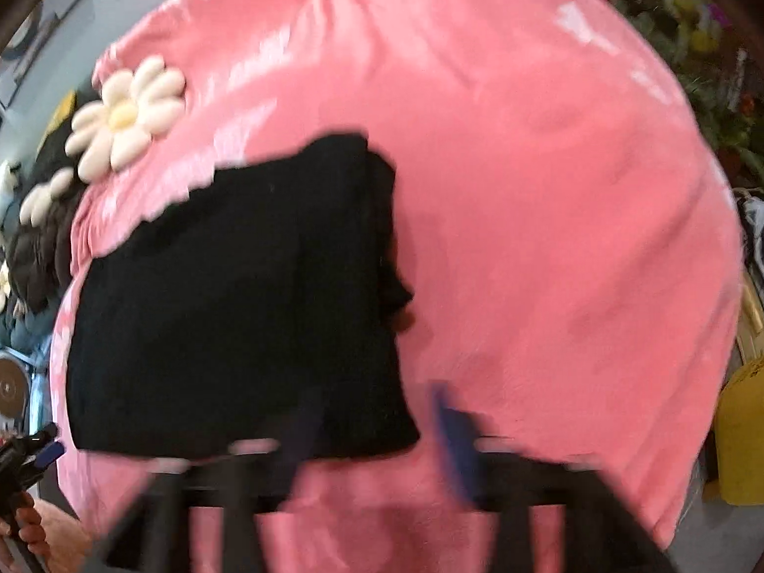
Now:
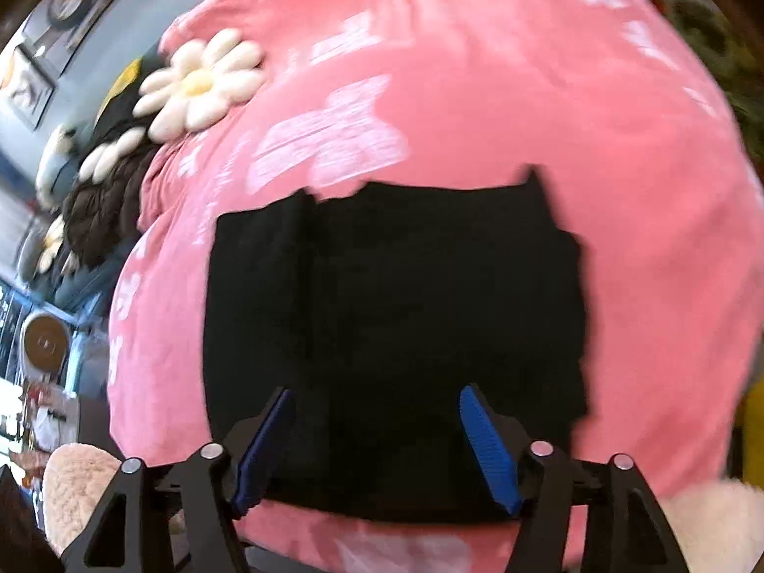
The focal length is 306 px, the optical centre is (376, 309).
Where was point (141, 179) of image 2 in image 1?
[71, 223]
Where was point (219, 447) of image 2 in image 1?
on the gripper
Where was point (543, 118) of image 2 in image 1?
[438, 128]
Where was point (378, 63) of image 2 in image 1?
[277, 86]
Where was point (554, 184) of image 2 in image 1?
[436, 217]
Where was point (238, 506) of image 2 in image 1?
on the gripper
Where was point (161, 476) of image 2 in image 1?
on the gripper
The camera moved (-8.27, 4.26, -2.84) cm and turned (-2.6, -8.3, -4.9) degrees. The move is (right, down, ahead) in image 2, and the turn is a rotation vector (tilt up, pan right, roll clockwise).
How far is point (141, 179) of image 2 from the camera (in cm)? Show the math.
Match in image 1: (71, 223)
Lens distortion: too large to triangulate
Depth ≈ 68.0 cm
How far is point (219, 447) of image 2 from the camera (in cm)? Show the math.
Match in image 1: it moves with the camera, so can't triangulate
Depth ≈ 7.1 cm
